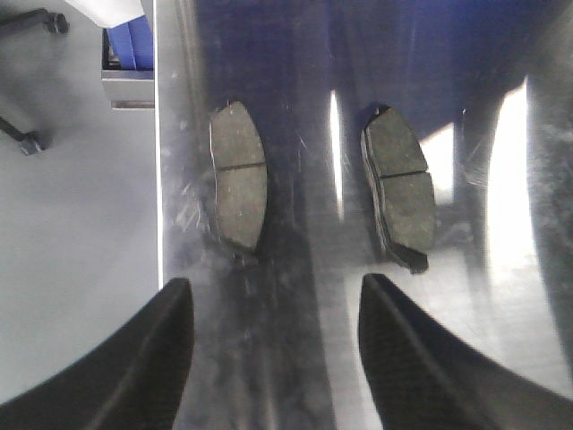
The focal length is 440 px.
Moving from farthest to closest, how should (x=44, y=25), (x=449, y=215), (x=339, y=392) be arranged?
(x=44, y=25) > (x=449, y=215) > (x=339, y=392)

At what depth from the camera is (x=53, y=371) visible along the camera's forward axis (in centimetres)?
103.2

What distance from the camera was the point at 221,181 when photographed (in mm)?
283

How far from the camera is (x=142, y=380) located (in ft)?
0.254

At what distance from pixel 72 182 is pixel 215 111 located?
1.011 meters

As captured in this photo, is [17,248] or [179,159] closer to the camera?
[179,159]

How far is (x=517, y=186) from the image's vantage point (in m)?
0.303

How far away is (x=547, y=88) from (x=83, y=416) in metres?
0.370

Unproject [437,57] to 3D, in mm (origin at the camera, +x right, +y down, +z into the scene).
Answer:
(123, -106, 334)

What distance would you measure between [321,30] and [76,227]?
998 millimetres

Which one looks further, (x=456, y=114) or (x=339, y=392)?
(x=456, y=114)

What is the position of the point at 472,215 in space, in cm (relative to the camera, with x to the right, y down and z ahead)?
(13.2, 1.1, 29.5)

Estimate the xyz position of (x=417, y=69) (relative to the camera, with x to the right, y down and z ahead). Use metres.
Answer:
(0.107, -0.096, 0.330)

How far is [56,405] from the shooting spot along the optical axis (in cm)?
6.4

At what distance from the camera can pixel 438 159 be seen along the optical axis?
0.307 m

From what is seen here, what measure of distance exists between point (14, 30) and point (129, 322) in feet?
4.729

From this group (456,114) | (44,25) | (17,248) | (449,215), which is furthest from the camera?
(44,25)

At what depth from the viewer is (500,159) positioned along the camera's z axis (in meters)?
0.309

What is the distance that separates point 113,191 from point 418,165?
104.0 cm

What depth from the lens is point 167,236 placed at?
0.918 ft

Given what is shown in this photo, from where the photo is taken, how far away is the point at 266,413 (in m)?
0.250

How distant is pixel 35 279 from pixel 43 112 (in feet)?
1.550

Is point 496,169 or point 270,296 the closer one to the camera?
point 270,296
